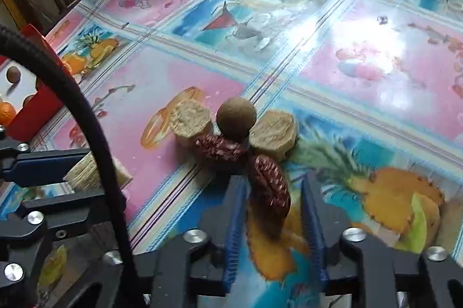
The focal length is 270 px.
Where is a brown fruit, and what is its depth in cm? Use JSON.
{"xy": [235, 117], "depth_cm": 13.8}
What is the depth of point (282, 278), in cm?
10.4
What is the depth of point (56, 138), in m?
0.174
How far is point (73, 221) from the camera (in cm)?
8.5
